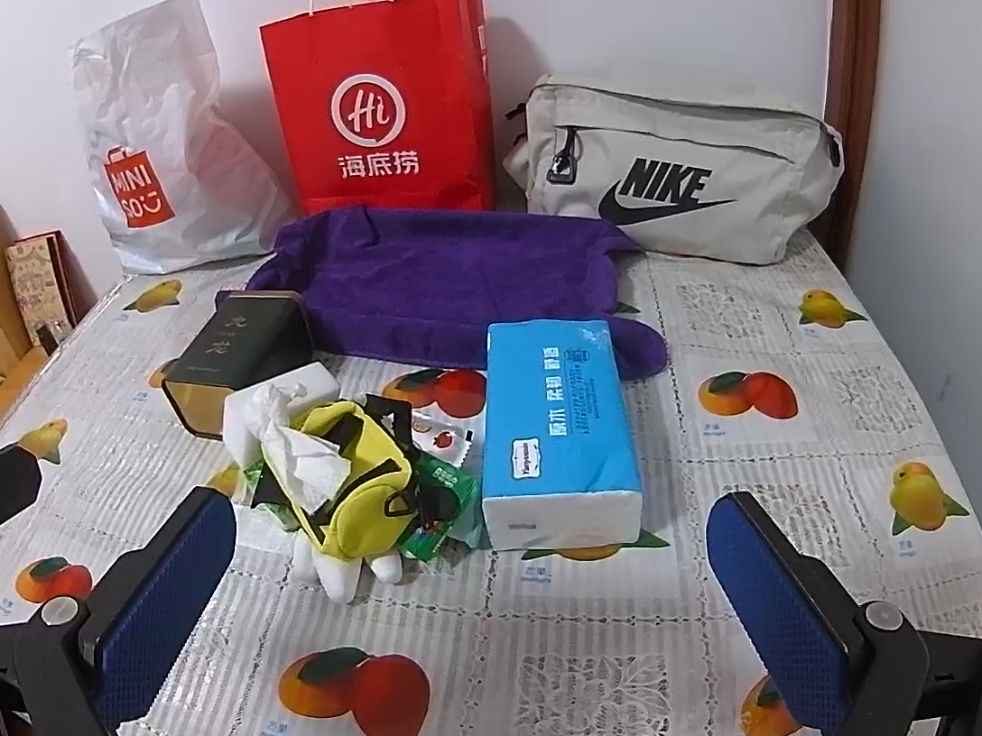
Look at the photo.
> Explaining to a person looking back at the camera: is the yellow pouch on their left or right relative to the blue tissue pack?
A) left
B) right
B)
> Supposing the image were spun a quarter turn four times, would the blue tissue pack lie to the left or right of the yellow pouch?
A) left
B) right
B)
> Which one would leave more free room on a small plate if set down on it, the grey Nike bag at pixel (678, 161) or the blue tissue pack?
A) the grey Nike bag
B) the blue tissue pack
B)
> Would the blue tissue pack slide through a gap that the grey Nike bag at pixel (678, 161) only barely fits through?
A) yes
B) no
A)
